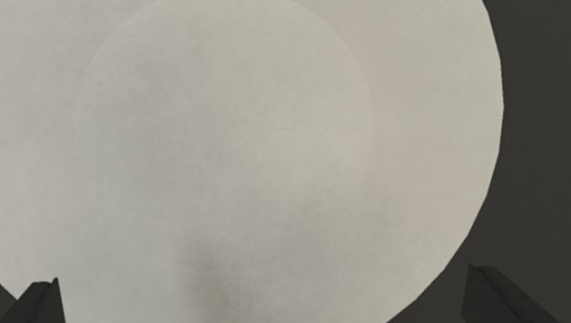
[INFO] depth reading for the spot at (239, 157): 25.2 centimetres
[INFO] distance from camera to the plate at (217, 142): 24.8 centimetres
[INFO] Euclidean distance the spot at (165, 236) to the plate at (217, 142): 5.5 centimetres
